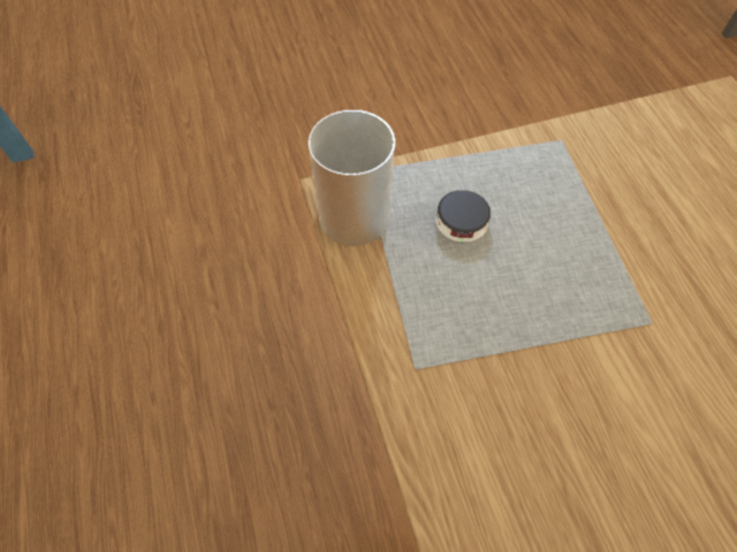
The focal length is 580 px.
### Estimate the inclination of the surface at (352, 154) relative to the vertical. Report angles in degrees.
Around 1°.

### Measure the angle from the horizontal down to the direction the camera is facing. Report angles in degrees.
Around 60°.

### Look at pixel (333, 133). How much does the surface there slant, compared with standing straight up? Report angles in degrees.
Around 0°.

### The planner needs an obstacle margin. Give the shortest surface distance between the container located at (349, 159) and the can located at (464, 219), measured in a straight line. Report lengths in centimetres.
Around 7.6 cm.

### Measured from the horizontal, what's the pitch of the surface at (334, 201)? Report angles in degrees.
Around 89°.

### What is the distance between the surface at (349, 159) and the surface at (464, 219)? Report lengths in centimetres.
Around 20.6 cm.

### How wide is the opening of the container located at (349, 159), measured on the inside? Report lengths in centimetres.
Around 11.6 cm.

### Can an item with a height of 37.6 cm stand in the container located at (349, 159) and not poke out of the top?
No.

